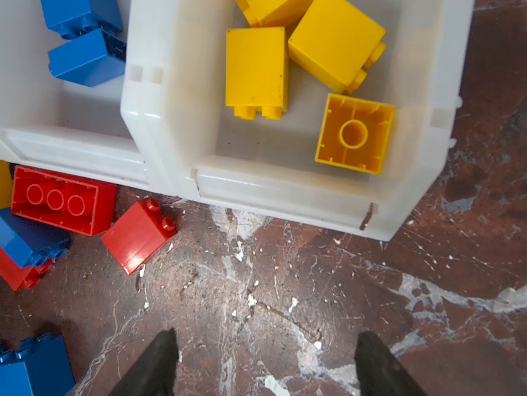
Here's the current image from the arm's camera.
**Sweeping your gaze from the left side of the picture, which of the red lego at (68, 202) or the yellow brick at (335, 45) would you notice earlier?**
the red lego

**If the yellow brick at (335, 45) rolls and bumps the red lego at (68, 202), does the red lego at (68, 202) get pushed left or right as the camera sees it?**
left

**If this photo were rotated 90 degrees counterclockwise, would the blue lego at (31, 373) end up nearer the top or bottom?**
bottom

